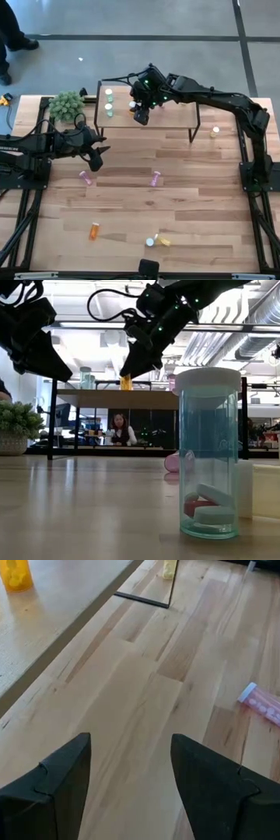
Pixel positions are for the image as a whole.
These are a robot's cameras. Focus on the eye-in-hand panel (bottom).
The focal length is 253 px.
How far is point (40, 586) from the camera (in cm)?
19.8
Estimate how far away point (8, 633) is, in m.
0.16
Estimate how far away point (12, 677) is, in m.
0.14
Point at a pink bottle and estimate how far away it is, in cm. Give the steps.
Position in the image: (271, 706)
Opposite edges: (264, 716), (276, 698)
Size in pixels = √((276 - 264)² + (716 - 698)²) = 22 px
Real size ≈ 2.4 cm
Distance from the camera = focal length × real size / size in pixels = 253 × 2.4 / 22 = 27.6 cm
